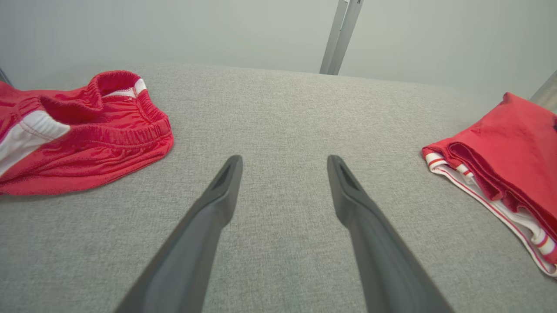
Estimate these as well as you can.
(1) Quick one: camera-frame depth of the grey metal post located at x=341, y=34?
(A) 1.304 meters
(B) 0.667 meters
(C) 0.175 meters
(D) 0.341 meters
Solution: (B)
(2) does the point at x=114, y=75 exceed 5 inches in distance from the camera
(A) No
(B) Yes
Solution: (B)
